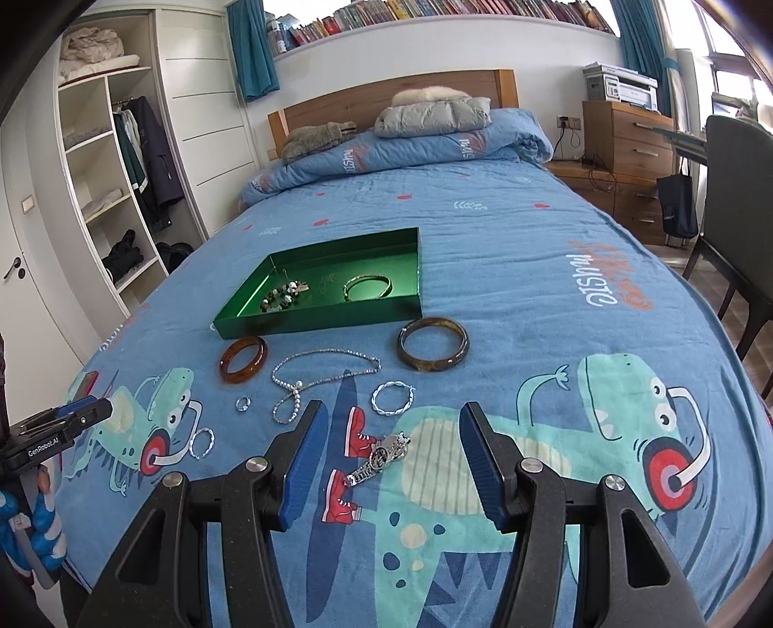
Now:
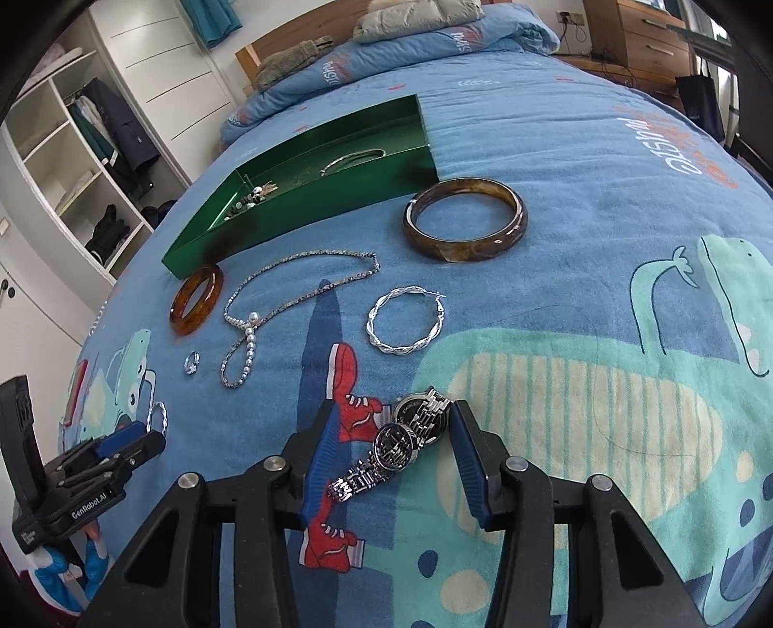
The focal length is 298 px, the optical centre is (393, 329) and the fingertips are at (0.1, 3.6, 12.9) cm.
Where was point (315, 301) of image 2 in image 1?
[341, 381]
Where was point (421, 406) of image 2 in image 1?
[395, 440]
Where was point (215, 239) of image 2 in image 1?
[261, 320]
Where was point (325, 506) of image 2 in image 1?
[341, 489]
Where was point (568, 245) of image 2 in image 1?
[488, 365]
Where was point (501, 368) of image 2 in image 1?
[439, 425]
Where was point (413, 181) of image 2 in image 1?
[406, 311]
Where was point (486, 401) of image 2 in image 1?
[429, 440]
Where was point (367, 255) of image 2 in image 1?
[374, 359]
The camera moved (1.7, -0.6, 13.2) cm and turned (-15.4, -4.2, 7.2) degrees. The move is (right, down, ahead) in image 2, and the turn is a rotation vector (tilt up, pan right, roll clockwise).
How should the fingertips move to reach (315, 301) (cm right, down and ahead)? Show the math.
In image 1: (341, 381)
Lens distortion: small
With the camera's turn undone = (341, 381) rotated by (15.4, 4.2, -7.2) degrees = (366, 305)
Disparity in x = 366 − 315 = 51 px
Pixels from centre = 366 − 393 = -27 px
Depth = (focal length × move right − pixels from centre × move ahead) ÷ disparity = (298 × 1.7 − (-27) × 13.2) ÷ 51 = (506.6 − (-356.4)) ÷ 51 = 863 ÷ 51 = 16.9 cm
Right of the camera ≈ -4.6 cm
Down from the camera ≈ -1.7 cm
From the fingertips = (right, down, depth) − fingertips = (-4.6, -1.7, 16.9) − (0.1, 3.6, 12.9) = (-4.7, -5.3, 4.0) cm
If I closed now, would that point be between the fingertips? no
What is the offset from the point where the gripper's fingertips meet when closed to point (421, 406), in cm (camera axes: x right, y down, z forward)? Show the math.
In image 1: (395, 440)
Lens distortion: too large to triangulate
Depth ≈ 11.8 cm
Right of the camera = (x − centre x) × depth ÷ focal length = (421 − 393) × 11.8 ÷ 298 = 1.1 cm
Down from the camera = (y − centre y) × depth ÷ focal length = (406 − 329) × 11.8 ÷ 298 = 3.0 cm
From the fingertips = (right, down, depth) − fingertips = (1.1, 3.0, 11.8) − (0.1, 3.6, 12.9) = (1.0, -0.6, -1.1) cm
If I closed now, would that point be between the fingertips? yes
